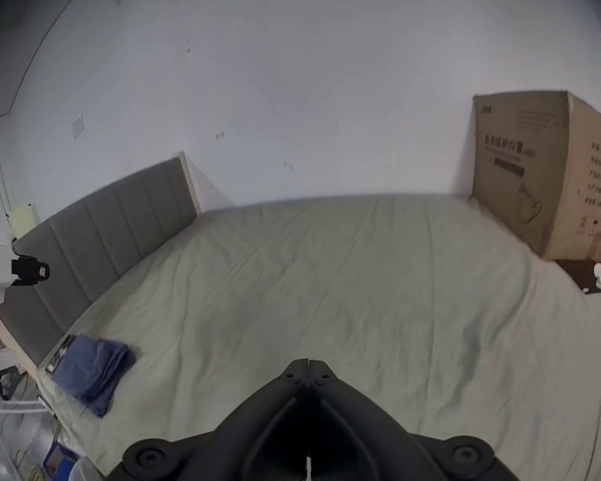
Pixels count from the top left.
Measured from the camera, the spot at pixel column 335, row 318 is 0.399 m away.
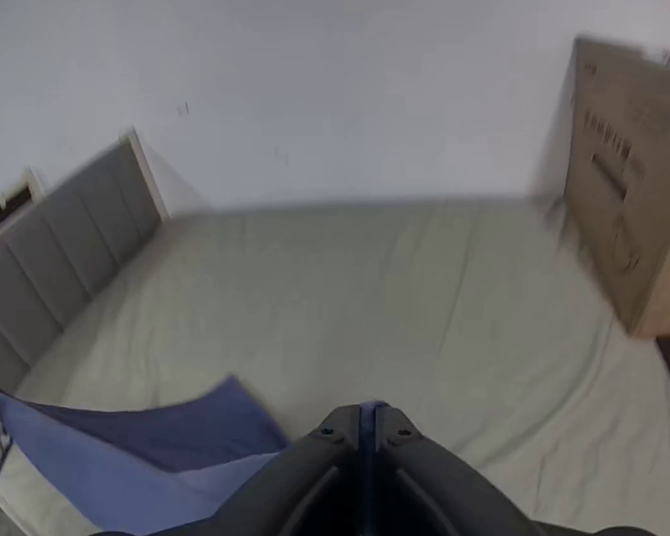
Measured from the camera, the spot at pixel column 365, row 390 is 0.613 m away.
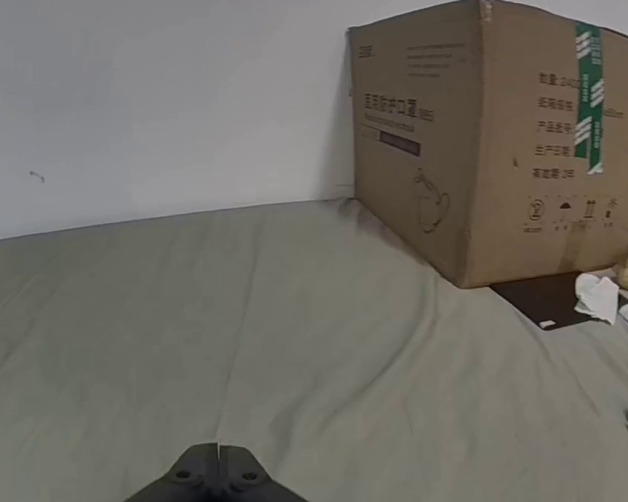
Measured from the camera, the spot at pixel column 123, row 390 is 0.470 m away.
